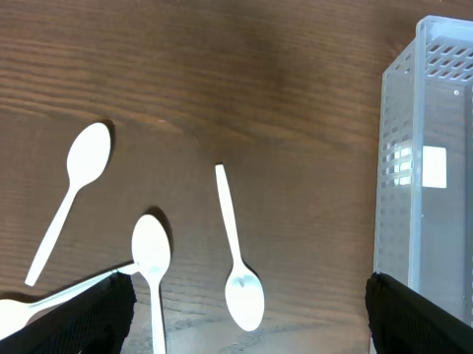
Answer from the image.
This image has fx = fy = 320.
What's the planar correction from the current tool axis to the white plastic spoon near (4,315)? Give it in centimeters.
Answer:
left by 22.7 cm; down by 17.4 cm
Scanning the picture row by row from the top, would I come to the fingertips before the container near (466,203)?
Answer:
no
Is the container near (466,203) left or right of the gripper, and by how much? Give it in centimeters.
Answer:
right by 24.4 cm
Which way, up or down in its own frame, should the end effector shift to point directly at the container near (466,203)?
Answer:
down
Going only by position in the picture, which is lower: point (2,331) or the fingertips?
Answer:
point (2,331)
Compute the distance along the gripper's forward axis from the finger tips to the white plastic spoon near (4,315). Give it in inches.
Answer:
5.4 in
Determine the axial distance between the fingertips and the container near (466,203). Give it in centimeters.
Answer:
23.3 cm
